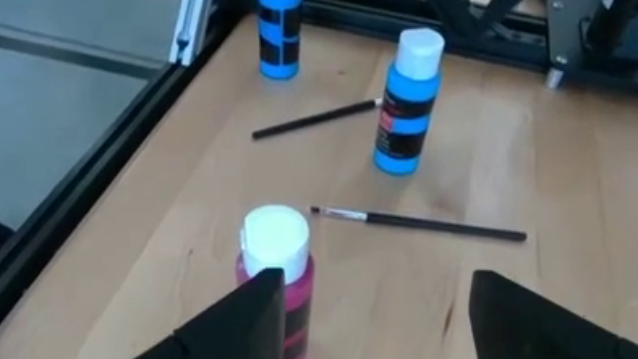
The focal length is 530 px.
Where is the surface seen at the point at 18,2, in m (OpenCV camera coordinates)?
(-1.199, -0.707, 2.160)

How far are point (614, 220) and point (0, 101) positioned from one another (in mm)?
1835

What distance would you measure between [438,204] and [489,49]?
0.651 ft

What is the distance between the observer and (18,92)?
1.743 meters

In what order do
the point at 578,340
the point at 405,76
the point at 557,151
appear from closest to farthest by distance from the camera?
1. the point at 578,340
2. the point at 405,76
3. the point at 557,151

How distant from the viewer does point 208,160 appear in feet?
1.235

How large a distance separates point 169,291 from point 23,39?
2018mm

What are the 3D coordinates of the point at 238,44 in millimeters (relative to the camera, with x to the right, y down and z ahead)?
(-72, -122, 486)

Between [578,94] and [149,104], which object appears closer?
[149,104]

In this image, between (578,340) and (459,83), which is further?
(459,83)

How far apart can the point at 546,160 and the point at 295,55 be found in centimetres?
21.7

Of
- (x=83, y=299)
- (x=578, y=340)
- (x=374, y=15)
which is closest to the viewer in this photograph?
(x=578, y=340)

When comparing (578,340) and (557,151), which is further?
(557,151)

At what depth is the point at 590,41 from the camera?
1.543 ft

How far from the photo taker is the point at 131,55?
1920 mm

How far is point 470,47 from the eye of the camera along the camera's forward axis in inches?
19.19

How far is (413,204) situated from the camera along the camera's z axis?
0.357 m

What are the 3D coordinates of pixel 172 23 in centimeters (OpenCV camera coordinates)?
(-56.9, -60.6, 209.3)

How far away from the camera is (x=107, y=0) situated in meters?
2.199

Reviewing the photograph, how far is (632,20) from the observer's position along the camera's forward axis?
1.425 feet

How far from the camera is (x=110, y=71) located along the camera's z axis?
1849 mm

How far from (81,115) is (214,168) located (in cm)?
147.3

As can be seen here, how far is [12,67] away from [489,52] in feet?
6.026
